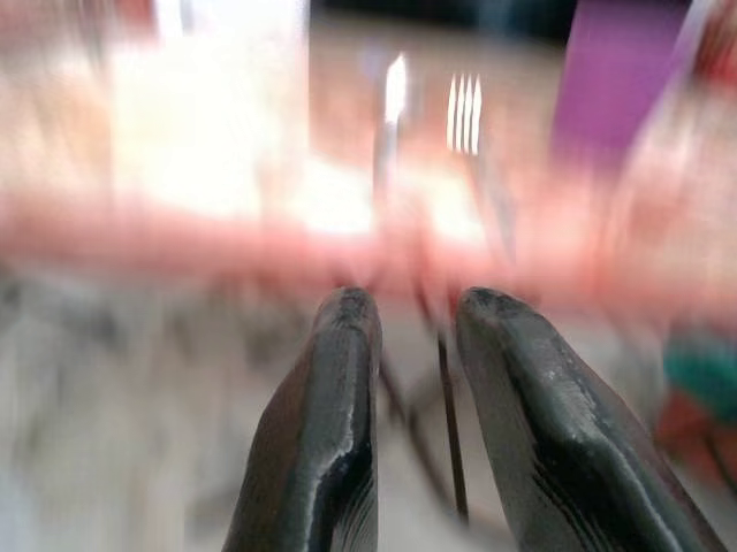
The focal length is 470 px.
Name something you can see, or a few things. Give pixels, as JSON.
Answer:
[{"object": "spoon", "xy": [392, 93]}]

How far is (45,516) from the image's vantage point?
2.567ft

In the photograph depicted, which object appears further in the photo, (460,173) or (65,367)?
(65,367)

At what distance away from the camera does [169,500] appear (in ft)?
2.629

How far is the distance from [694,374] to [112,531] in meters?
1.049

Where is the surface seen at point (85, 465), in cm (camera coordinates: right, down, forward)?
(-50.0, 33.6, 81.9)

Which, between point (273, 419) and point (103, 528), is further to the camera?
point (103, 528)

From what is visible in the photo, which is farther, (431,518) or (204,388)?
(204,388)

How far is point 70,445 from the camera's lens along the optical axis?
0.832m

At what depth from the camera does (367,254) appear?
0.220m

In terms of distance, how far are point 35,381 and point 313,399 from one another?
3.449 ft

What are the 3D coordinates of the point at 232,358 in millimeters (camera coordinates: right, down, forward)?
(-283, 173, 964)

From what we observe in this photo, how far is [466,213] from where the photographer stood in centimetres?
23.8

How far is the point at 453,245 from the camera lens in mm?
231

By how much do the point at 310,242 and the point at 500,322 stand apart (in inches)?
6.12

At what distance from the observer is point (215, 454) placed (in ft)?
2.723

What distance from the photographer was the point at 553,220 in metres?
0.234

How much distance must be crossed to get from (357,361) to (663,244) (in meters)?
0.226
